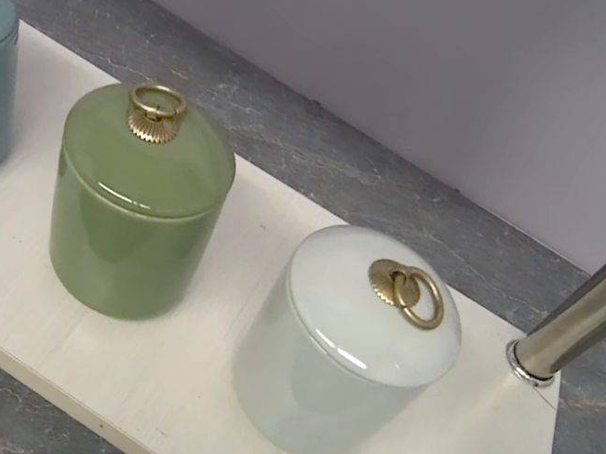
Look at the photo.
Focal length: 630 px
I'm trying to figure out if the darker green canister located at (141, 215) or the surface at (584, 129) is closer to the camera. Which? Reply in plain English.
The nearer one is the darker green canister located at (141, 215).
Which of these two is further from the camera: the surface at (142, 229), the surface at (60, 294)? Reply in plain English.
The surface at (60, 294), it's more distant.
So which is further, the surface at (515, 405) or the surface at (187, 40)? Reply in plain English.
Farther: the surface at (187, 40)
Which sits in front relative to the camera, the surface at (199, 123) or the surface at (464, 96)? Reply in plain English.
Should be the surface at (199, 123).
